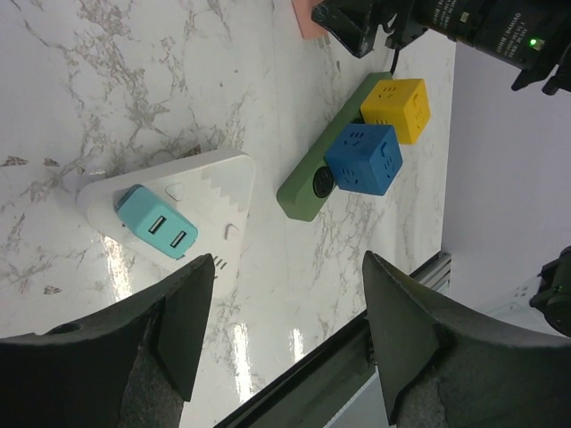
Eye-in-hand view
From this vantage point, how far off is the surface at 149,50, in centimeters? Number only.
26.9
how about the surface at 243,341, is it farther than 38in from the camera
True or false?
false
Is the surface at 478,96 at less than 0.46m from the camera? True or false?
false
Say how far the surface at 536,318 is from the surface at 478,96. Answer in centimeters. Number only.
53.4
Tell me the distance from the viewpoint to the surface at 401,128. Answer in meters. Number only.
0.419
